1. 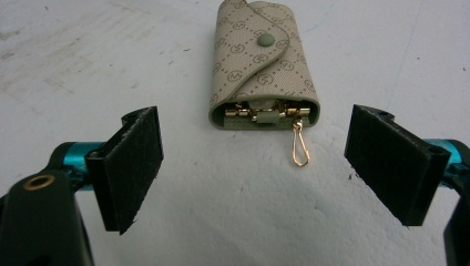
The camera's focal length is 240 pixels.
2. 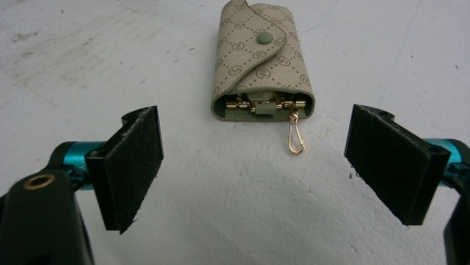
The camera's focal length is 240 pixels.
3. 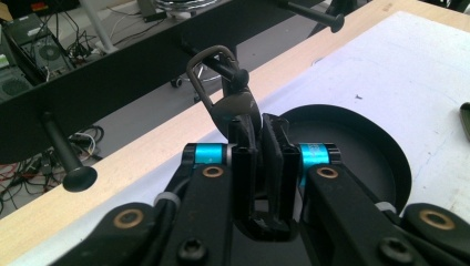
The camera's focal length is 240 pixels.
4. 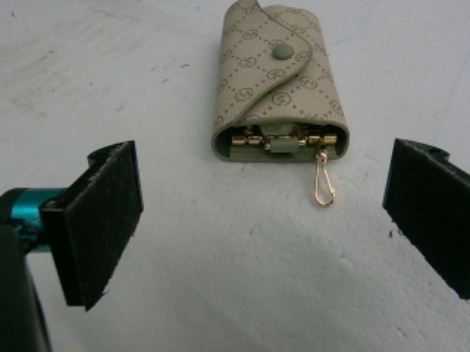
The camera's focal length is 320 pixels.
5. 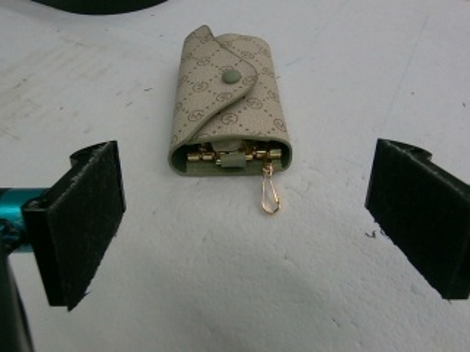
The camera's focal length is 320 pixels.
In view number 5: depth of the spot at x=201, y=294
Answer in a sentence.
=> I'd say 5.1 inches.
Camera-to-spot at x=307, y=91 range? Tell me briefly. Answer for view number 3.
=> Depth: 13.9 inches.
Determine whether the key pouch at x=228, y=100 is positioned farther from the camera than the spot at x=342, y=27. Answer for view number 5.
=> No.
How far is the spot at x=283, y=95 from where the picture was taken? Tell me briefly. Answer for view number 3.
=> 13.9 inches, roughly.
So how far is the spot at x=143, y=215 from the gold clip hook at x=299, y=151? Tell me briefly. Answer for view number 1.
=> About 3.4 inches.
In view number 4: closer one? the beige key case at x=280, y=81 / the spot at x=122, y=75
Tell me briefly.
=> The beige key case at x=280, y=81, I think.
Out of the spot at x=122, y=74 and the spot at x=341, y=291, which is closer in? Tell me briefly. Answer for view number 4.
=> Should be the spot at x=341, y=291.
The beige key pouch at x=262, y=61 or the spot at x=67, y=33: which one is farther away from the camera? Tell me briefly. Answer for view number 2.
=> The spot at x=67, y=33.
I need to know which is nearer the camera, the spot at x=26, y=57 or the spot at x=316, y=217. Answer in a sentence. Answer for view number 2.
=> The spot at x=316, y=217 is in front.
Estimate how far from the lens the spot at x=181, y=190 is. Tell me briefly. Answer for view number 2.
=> 5.0 inches, roughly.
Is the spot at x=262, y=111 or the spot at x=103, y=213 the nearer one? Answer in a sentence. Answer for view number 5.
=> The spot at x=103, y=213 is nearer.
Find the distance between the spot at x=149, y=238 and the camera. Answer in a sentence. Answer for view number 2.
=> I'd estimate 4.4 inches.
